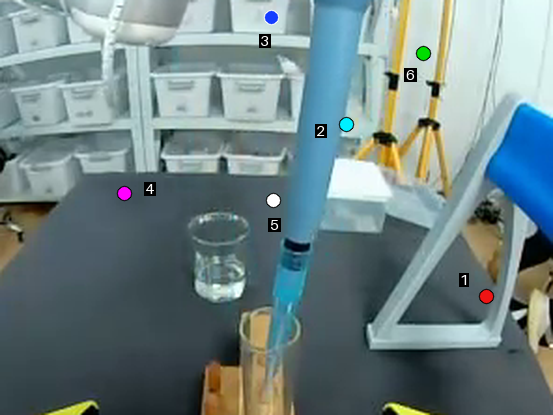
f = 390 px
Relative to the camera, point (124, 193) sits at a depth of 2.2 feet.
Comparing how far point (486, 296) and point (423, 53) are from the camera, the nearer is point (486, 296).
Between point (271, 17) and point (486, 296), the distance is 5.1 feet.
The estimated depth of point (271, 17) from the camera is 5.4 feet.
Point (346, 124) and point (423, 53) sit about 2.5 feet from each other.
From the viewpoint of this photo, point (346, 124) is 6.3 feet away.
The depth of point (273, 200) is 2.2 feet.
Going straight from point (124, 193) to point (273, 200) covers 0.9 feet.
